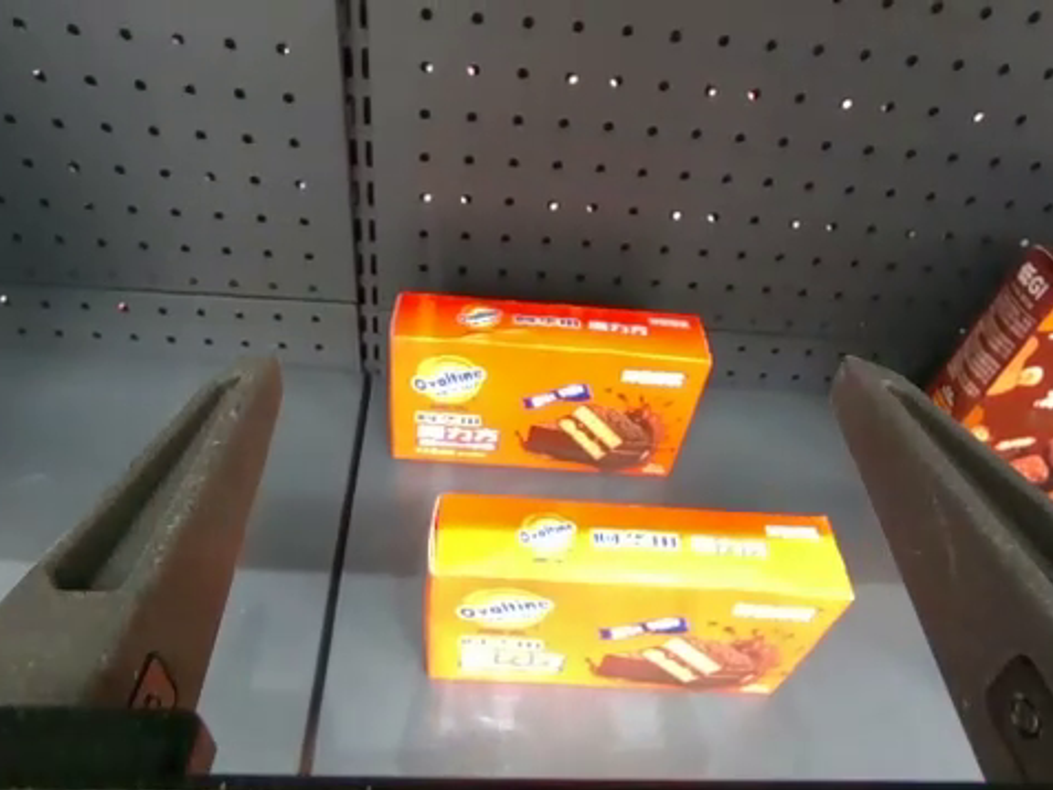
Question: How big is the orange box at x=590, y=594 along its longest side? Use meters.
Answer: 0.173

